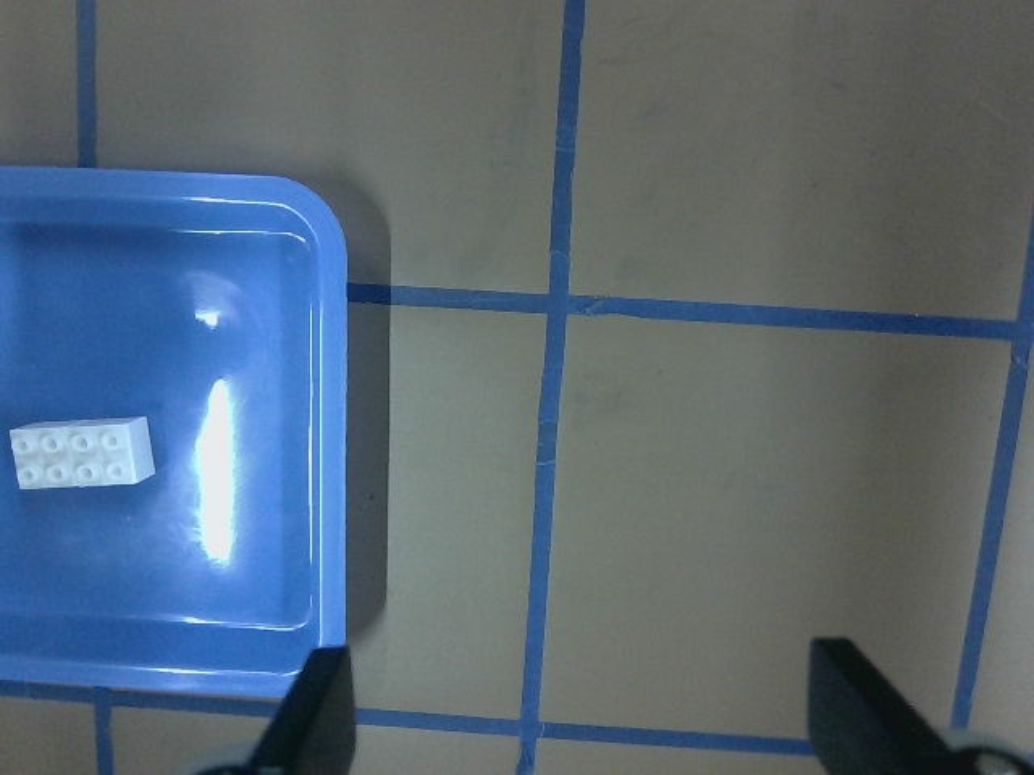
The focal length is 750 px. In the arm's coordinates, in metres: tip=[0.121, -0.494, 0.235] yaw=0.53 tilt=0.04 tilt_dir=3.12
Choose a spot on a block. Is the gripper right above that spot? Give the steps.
Block: at (76, 452)
Going straight down, the gripper lands at: (560, 459)
Offset right in the picture ≈ -0.250 m
Offset up in the picture ≈ 0.012 m
Picture right, in the arm's axes = (cos(yaw), sin(yaw)) = (cos(0.53), sin(0.53)) = (0.863, 0.506)
Picture up, in the arm's axes = (-sin(yaw), cos(yaw)) = (-0.506, 0.863)
Move = offset right × picture right + offset up × picture up = -0.250 × (0.863, 0.506) + 0.012 × (-0.506, 0.863) = (-0.222, -0.116) m
New position = tip + move = (0.121, -0.494) + (-0.222, -0.116) = (-0.101, -0.610) m
Distance to move = √((-0.222)² + (-0.116)²) = 0.250 m
Lined up (within 0.02 m)? 0.250 ≥ 0.02, so no
